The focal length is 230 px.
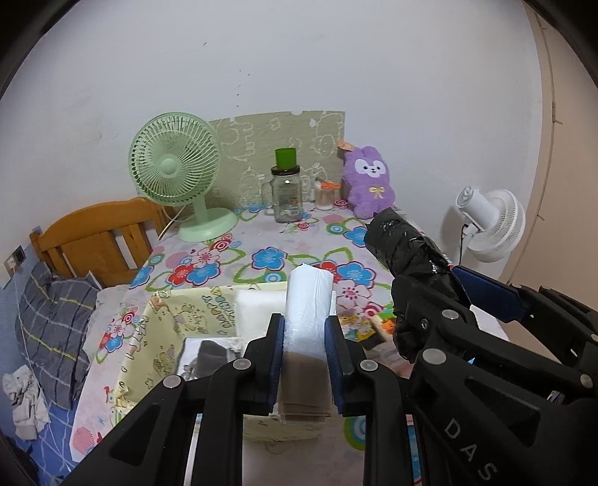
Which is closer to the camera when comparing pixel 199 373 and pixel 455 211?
pixel 199 373

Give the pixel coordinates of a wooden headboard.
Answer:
[97,239]

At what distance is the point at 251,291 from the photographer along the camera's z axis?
0.825 ft

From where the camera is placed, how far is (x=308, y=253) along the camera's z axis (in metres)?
0.477

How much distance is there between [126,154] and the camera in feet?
1.716

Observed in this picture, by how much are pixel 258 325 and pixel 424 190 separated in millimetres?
762

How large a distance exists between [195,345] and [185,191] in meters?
0.327

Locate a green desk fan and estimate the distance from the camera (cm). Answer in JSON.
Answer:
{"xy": [174, 168], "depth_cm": 38.9}

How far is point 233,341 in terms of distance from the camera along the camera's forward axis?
11.42 inches

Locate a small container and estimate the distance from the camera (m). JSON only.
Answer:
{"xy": [324, 196], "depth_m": 0.628}

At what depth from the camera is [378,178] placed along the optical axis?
572 millimetres

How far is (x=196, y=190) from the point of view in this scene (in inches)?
17.97

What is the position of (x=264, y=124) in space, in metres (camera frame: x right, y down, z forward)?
(-0.106, -0.386, 0.563)

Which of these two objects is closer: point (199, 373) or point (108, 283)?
point (199, 373)

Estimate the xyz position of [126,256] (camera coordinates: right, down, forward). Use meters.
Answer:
(-0.699, -0.020, 0.726)

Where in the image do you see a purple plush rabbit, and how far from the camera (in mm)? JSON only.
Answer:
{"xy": [370, 183], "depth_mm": 571}

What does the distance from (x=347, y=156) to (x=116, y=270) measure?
975 millimetres

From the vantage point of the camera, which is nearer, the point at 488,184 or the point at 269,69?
the point at 269,69

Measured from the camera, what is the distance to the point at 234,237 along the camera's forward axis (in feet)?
1.809

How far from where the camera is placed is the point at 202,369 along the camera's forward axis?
0.724 feet

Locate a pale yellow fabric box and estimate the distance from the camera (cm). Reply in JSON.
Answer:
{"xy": [142, 337], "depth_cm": 20.3}

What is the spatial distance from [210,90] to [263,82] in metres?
0.150
